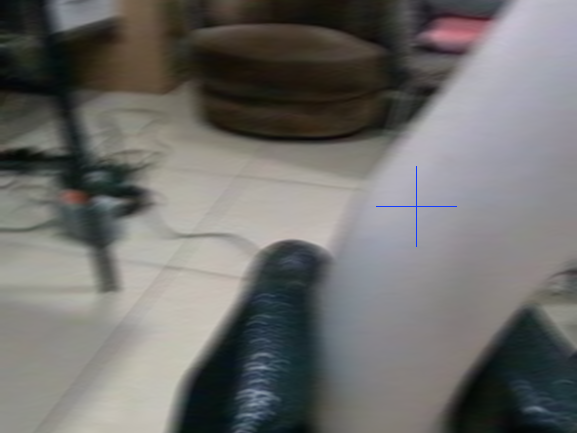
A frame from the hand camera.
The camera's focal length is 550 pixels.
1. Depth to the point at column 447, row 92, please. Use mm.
62 millimeters
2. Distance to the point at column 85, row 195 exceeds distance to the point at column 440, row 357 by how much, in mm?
976 millimeters
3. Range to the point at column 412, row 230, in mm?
60 millimeters
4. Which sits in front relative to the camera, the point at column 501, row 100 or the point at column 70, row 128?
The point at column 501, row 100
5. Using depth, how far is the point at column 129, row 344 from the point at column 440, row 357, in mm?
1010 millimeters
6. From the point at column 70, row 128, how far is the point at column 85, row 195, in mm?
132 millimeters
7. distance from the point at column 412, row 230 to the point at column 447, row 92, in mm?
17 millimeters
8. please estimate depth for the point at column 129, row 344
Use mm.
1002 millimeters
